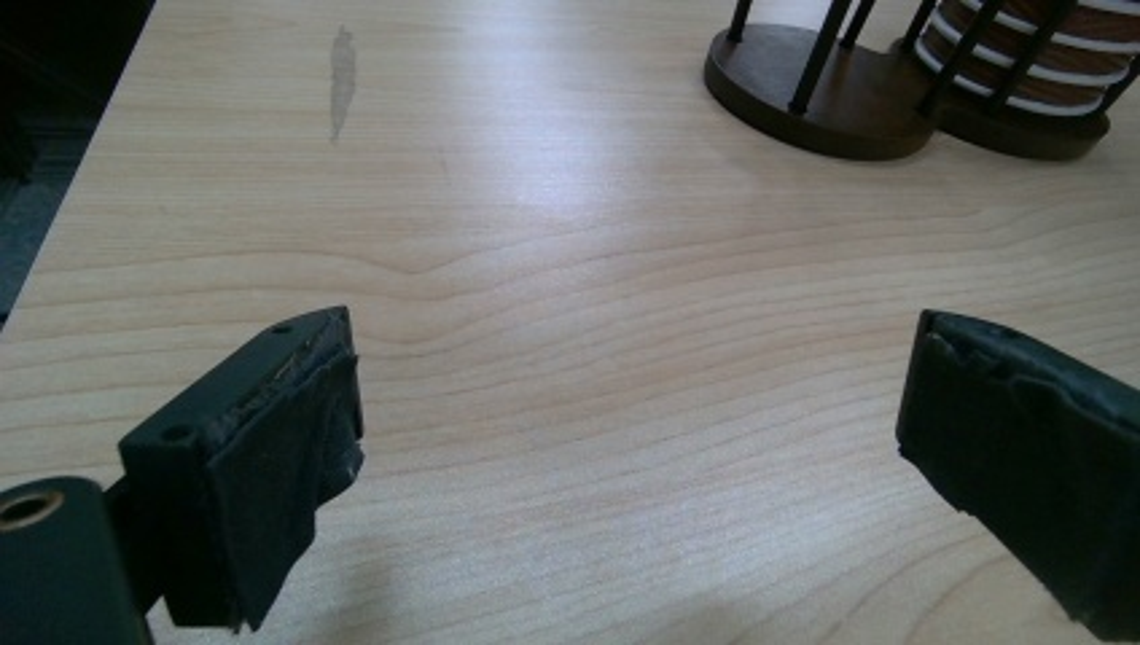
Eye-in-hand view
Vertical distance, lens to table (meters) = 0.116
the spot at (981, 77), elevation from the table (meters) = 0.024
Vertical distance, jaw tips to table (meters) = 0.029
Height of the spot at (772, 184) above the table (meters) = 0.000
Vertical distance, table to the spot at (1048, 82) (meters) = 0.031
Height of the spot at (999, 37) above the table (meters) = 0.041
